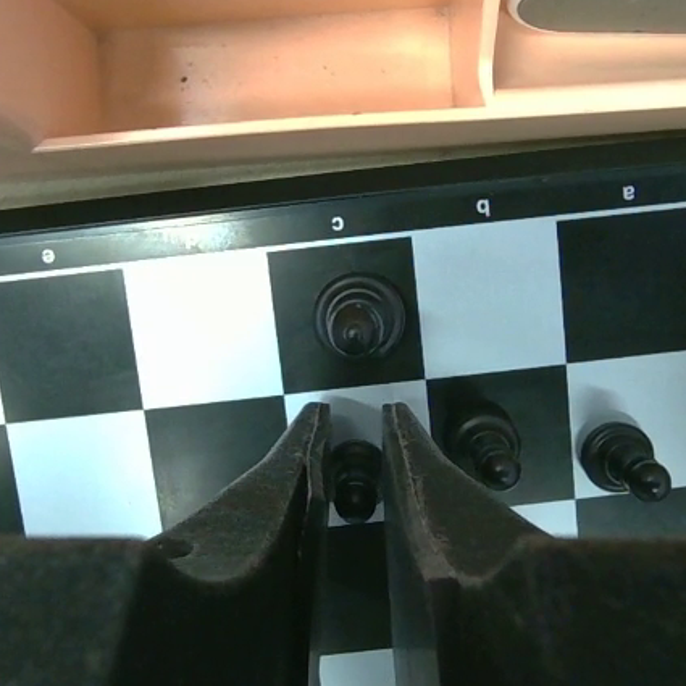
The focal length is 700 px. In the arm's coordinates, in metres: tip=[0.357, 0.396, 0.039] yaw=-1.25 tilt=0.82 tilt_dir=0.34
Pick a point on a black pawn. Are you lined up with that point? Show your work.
Black pawn: pixel (357, 478)
Going straight down, the gripper lands at: (356, 411)
Offset right in the picture ≈ 0.001 m
Offset up in the picture ≈ -0.013 m
Picture right, in the arm's axes = (cos(yaw), sin(yaw)) = (cos(-1.25), sin(-1.25)) = (0.315, -0.949)
Picture up, in the arm's axes = (-sin(yaw), cos(yaw)) = (0.949, 0.315)
Move = offset right * picture right + offset up * picture up = 0.001 * (0.315, -0.949) + (-0.013) * (0.949, 0.315) = (-0.012, -0.005) m
Goal = tip + move = (0.357, 0.396) + (-0.012, -0.005) = (0.345, 0.391) m
Length of the move = sqrt((-0.012)^2 + (-0.005)^2) = 0.013 m
Lined up (within 0.02 m)? 0.013 < 0.02, so yes
